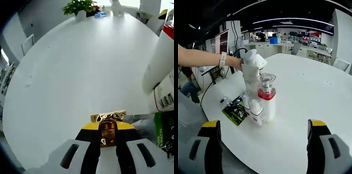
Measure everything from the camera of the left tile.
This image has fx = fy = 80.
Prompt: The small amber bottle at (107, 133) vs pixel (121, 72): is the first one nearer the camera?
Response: Yes.

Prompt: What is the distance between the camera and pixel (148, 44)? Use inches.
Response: Approximately 7.3 inches.

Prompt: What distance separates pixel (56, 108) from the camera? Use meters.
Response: Approximately 0.158 meters.

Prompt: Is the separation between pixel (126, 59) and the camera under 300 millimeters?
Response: Yes.

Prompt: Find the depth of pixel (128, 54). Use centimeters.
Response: Approximately 17.7 centimeters.

